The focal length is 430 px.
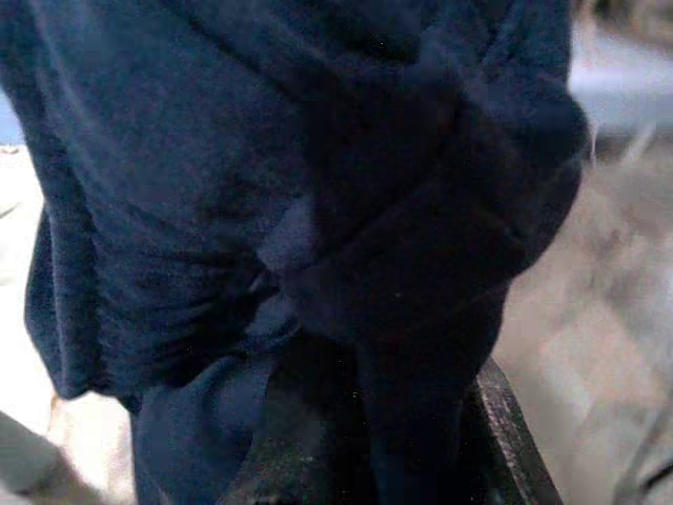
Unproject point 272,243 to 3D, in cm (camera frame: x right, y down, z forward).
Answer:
(-0.9, -0.1, 6.1)

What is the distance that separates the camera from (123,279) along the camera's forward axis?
81mm

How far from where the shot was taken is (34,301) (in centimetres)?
10.9

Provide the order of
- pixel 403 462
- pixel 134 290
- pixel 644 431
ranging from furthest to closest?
pixel 644 431
pixel 134 290
pixel 403 462

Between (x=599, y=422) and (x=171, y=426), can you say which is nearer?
(x=171, y=426)

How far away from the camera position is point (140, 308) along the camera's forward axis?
0.085m

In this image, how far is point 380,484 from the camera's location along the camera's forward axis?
0.063 m

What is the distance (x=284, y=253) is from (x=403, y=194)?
19 mm

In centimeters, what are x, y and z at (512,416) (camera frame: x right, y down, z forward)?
(2.6, 2.5, 6.1)

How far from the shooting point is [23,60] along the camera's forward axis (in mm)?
63

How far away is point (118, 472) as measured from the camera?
28.11 inches

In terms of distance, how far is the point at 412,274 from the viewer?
0.055 metres

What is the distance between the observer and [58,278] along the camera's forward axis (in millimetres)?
81

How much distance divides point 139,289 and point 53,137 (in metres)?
0.030

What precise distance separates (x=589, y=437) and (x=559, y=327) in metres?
0.284

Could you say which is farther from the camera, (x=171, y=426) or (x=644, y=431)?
(x=644, y=431)

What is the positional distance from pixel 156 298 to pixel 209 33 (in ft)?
0.169

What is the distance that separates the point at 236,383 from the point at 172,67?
6.8cm

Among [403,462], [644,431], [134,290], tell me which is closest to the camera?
[403,462]

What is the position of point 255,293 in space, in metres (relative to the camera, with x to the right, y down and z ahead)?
(-0.018, 0.010, 0.090)

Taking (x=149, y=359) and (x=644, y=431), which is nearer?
(x=149, y=359)

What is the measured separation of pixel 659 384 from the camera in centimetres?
97.2

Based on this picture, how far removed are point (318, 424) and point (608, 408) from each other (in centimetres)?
108.5
